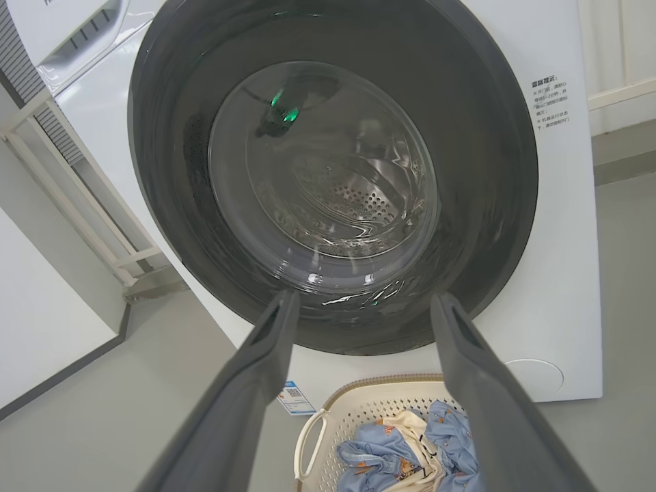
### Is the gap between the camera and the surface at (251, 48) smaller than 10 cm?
Nope

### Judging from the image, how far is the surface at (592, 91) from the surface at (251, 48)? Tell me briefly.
Around 107.6 cm.

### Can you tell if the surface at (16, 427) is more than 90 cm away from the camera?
Yep

